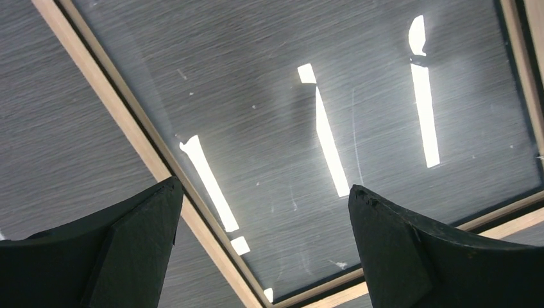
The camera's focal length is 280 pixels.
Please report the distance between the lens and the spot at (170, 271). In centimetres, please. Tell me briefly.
That's 29.7 centimetres.

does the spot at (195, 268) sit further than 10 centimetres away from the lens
Yes.

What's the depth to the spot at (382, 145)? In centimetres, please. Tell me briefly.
That's 25.5 centimetres.

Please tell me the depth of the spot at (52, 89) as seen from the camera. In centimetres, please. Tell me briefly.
The camera is 24.2 centimetres from the spot at (52, 89).

